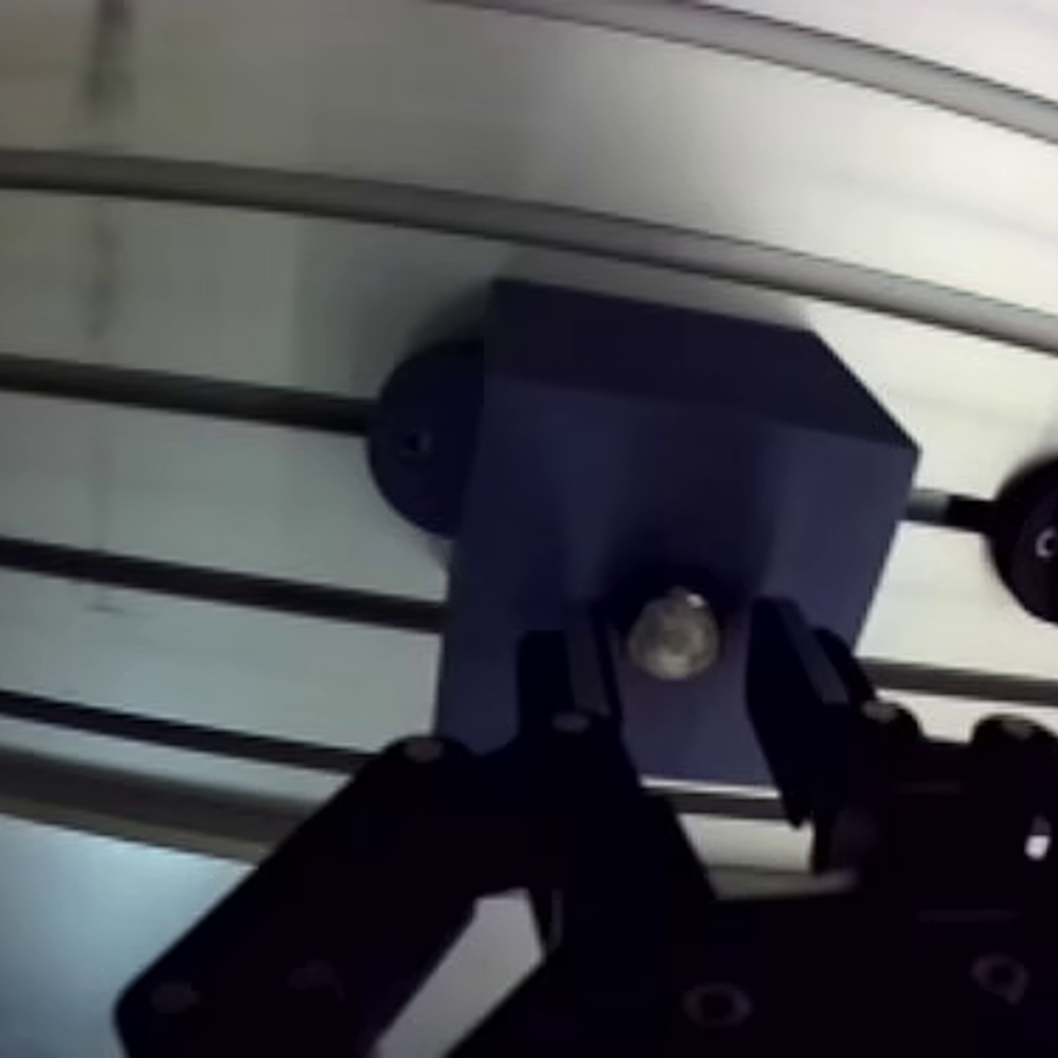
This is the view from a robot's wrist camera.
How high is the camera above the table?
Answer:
231 mm
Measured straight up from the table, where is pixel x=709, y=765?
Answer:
73 mm
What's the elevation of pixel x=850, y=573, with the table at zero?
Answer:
71 mm
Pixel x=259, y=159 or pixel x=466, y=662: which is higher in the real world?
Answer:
Pixel x=466, y=662
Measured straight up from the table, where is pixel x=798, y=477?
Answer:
70 mm
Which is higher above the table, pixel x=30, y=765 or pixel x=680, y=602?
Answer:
Pixel x=680, y=602
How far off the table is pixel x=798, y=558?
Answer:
70 mm
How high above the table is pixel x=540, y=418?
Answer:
69 mm
